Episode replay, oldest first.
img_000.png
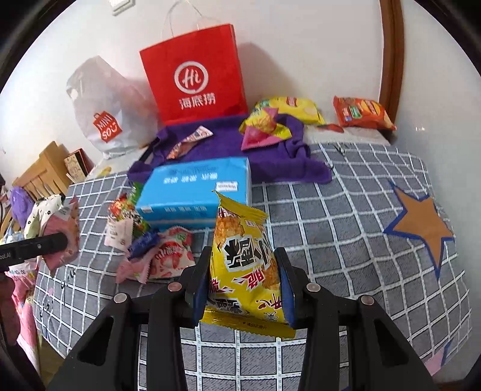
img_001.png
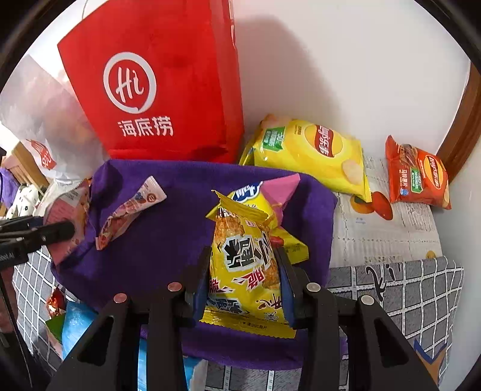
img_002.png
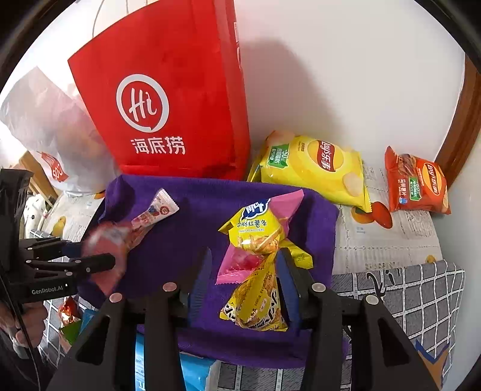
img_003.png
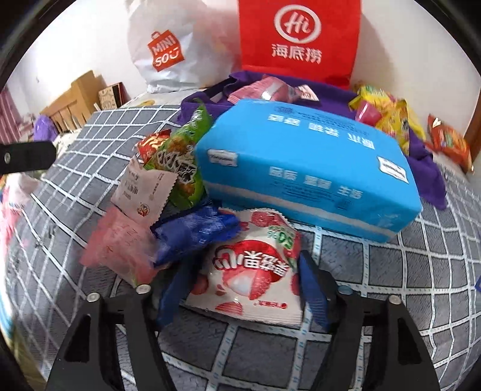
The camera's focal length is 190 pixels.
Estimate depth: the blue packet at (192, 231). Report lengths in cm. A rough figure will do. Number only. 9
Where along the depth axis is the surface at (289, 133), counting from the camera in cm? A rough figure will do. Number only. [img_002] 29
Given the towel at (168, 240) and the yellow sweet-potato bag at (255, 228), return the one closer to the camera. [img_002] yellow sweet-potato bag
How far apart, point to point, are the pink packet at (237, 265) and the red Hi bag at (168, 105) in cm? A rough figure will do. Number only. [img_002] 19
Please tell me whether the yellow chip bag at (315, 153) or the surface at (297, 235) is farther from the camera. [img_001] yellow chip bag at (315, 153)
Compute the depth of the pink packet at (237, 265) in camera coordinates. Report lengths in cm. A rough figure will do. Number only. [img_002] 18
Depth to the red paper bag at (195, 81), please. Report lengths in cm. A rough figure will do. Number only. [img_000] 35
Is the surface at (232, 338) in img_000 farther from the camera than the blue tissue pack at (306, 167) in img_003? Yes
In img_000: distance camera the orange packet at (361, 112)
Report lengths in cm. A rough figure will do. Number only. 39
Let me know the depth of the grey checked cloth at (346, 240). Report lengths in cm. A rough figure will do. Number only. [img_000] 21
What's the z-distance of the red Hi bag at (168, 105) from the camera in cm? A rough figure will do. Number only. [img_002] 17
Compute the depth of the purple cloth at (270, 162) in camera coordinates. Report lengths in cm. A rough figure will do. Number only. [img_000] 27
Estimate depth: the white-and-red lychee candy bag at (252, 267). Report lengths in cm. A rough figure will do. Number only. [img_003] 10
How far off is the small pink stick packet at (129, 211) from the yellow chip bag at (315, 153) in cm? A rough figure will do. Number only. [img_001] 25
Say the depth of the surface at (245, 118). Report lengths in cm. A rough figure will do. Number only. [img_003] 12
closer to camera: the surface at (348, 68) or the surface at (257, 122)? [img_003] surface at (257, 122)
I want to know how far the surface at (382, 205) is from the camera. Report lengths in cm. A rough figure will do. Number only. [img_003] 9
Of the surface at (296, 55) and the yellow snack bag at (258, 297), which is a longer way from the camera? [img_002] surface at (296, 55)
